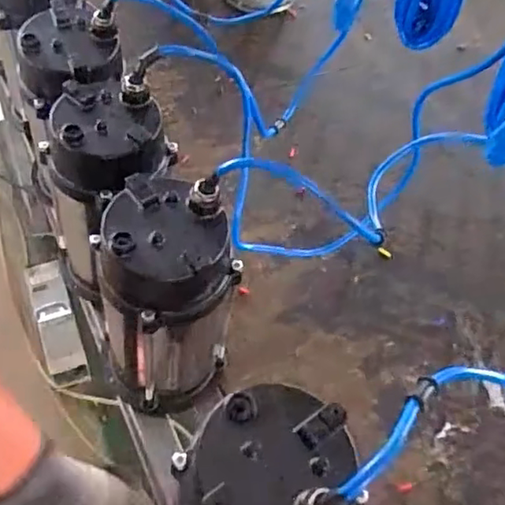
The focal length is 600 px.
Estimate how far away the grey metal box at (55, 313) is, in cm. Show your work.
Opposite edges: (38, 264), (69, 379)
Actual size ≈ 29.6 cm
Size in pixels = √((69 - 38)² + (379 - 264)²) = 119 px
Distance = focal length × actual size / size in pixels = 600 × 29.6 / 119 = 149.2 cm
